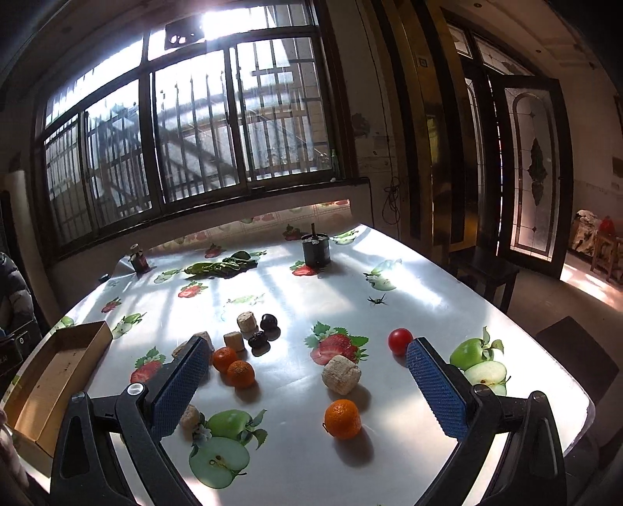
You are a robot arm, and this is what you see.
If you measured from the camera, would the surface at x=247, y=448 or the tabletop near x=409, y=288 be closer?
the surface at x=247, y=448
How far do you reckon the tabletop near x=409, y=288 is from the surface at x=241, y=422?
30.3 centimeters
What distance separates the surface at x=181, y=376 from the camera?
7.7 centimeters
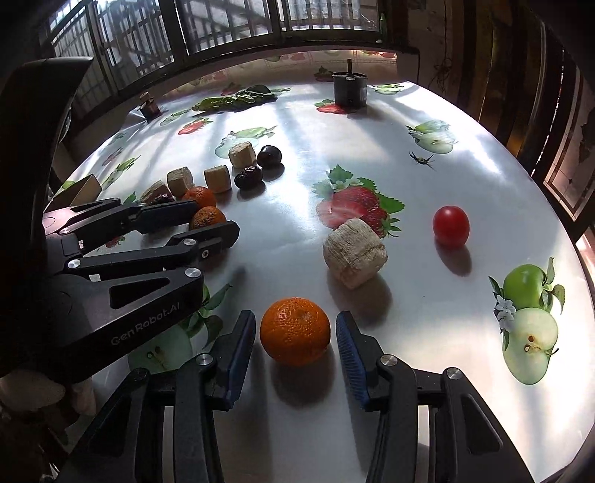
How far do you reckon the red cherry tomato near x=450, y=226 is from the surface at x=340, y=139?
17.8 centimeters
What distance separates the red cherry tomato near x=450, y=226 from the camera?
12.9 centimeters
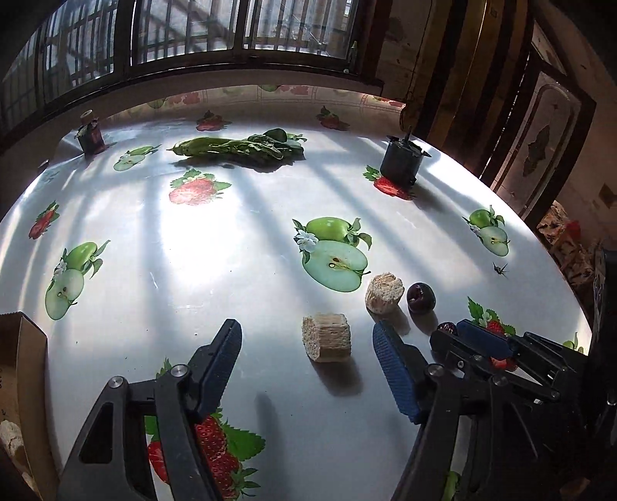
How far do you reckon the surface at x=407, y=326 is from the black container near x=401, y=162?
24.3 centimeters
What distance separates the black container near x=401, y=162 from the camera?
30.4 centimeters
